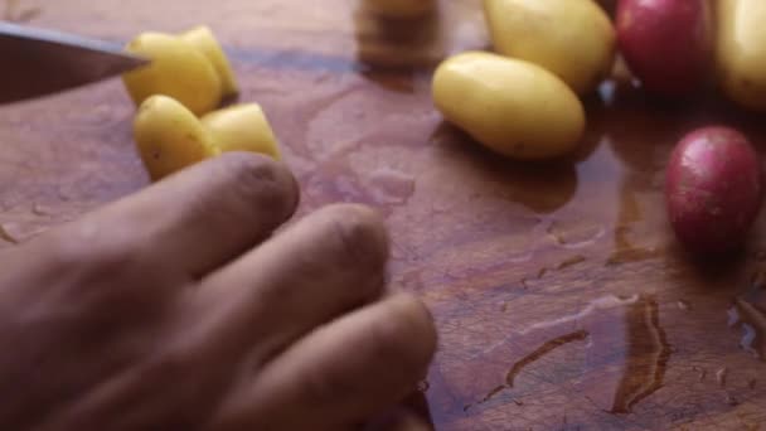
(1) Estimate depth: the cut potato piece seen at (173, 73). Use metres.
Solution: The cut potato piece seen at (173, 73) sits about 0.510m away.
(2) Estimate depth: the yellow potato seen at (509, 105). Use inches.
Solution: Its depth is about 19.6in.
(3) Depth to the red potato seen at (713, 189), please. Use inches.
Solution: 18.4in.
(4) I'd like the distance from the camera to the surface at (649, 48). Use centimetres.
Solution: 51.9cm.
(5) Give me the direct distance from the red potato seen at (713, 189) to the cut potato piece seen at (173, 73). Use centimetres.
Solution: Estimated: 21.2cm.
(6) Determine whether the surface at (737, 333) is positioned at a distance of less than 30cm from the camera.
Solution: no
